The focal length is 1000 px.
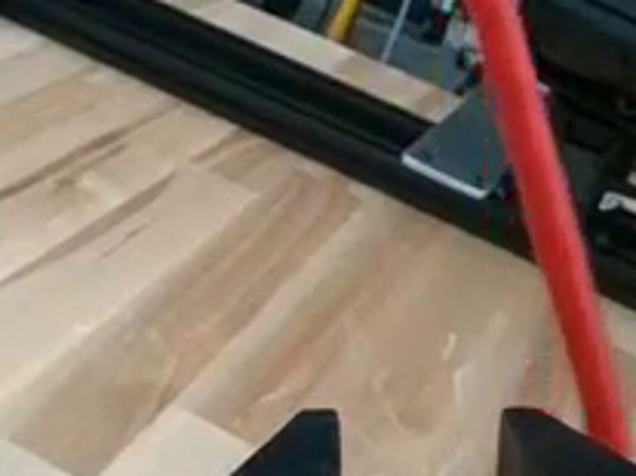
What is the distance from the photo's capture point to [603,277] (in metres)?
0.51

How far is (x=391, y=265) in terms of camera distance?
0.48 meters

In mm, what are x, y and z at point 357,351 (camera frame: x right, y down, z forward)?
(17, 48, 418)

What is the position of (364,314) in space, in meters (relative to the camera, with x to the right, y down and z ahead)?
(0.020, 0.035, 0.444)

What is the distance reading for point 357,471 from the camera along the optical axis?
358 mm

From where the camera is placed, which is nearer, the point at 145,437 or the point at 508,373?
the point at 145,437

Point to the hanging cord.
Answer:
[600,385]

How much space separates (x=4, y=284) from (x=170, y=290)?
6.8cm

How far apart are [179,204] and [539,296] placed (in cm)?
18.4

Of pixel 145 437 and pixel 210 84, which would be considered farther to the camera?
pixel 210 84

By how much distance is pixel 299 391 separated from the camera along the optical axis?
38.6 cm

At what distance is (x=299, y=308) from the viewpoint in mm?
433

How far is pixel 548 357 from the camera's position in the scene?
45.7cm

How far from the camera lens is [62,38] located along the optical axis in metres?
0.59

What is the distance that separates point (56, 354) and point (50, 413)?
31 mm

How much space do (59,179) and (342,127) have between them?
0.17m

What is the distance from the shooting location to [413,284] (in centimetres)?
47.7
